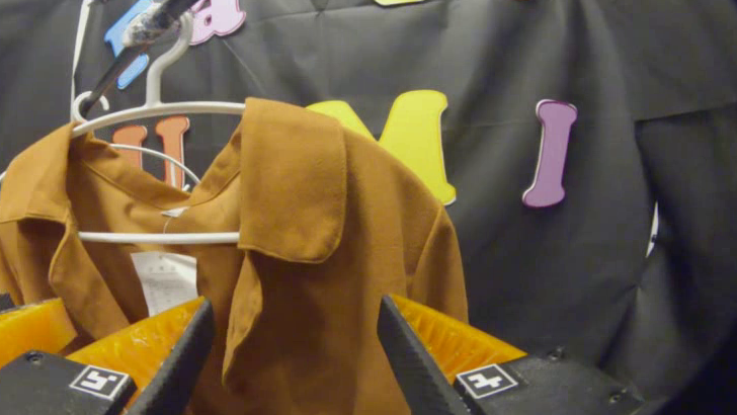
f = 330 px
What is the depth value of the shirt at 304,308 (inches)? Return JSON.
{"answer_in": 7.9}
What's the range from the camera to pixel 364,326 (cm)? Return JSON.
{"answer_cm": 20.3}
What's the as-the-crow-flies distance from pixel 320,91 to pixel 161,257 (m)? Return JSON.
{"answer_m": 0.661}
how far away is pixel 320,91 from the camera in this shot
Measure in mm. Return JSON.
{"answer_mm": 744}
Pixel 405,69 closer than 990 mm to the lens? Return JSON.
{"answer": true}
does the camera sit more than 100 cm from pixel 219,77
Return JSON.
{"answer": false}
